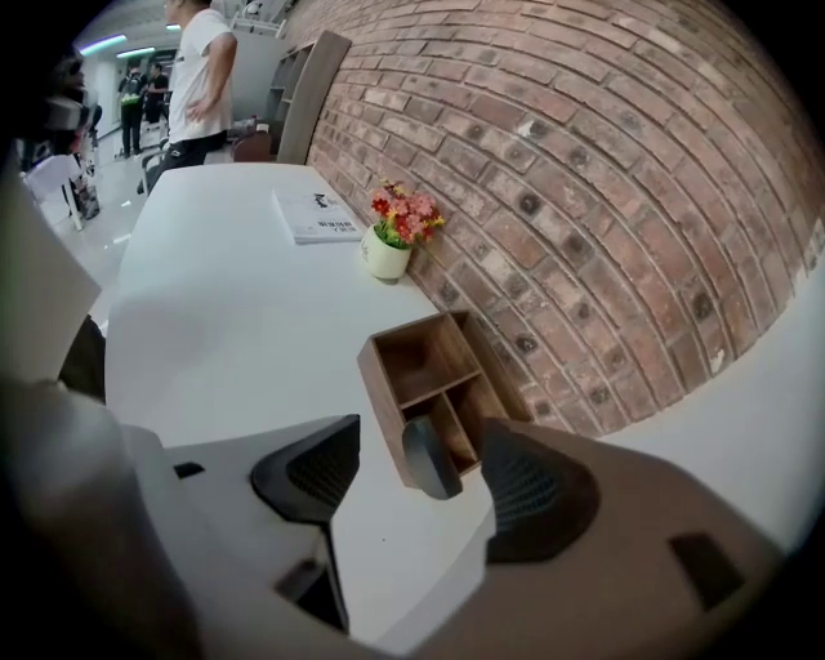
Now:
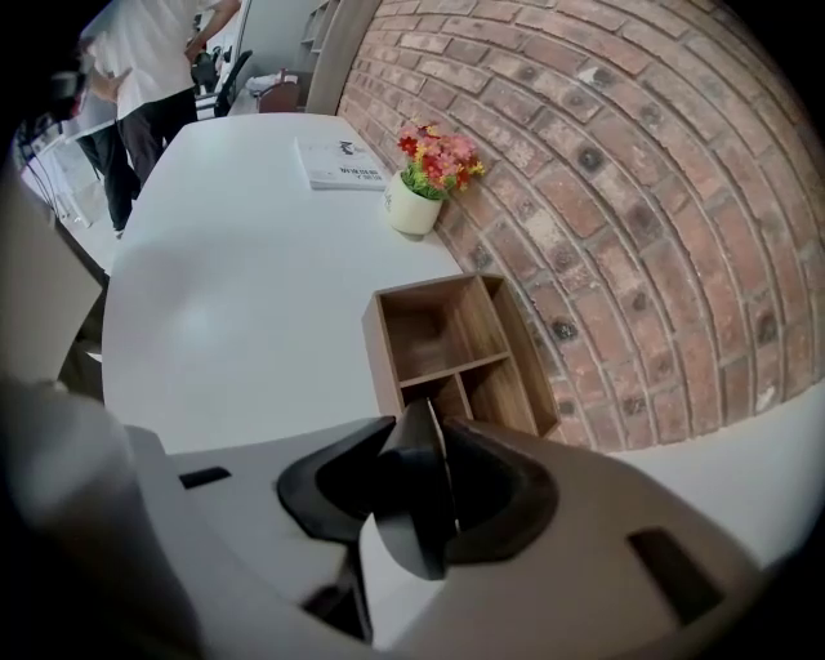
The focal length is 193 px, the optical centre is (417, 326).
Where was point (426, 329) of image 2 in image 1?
[411, 361]
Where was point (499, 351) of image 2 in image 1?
[473, 370]
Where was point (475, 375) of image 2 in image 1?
[458, 392]
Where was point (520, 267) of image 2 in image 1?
[482, 298]
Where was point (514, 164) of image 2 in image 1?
[468, 214]
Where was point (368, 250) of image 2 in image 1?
[353, 298]
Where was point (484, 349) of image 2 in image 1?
[461, 370]
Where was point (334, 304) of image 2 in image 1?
[331, 349]
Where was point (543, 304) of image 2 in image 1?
[505, 326]
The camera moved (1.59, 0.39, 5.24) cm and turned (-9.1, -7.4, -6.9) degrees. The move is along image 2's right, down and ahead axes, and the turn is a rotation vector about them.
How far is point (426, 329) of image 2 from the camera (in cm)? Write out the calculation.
In image 1: (411, 361)
Lens distortion: small
Corrected for the turn = (411, 361) rotated by (9.1, 7.4, 6.9) degrees = (434, 331)
Shift in x = 434 - 426 = 8 px, too small to triangulate
Depth ~ 27.6 cm
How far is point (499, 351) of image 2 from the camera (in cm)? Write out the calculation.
In image 1: (473, 370)
Lens distortion: small
Corrected for the turn = (473, 370) rotated by (9.1, 7.4, 6.9) degrees = (495, 348)
Shift in x = 495 - 499 = -4 px, too small to triangulate
Depth ~ 19.3 cm
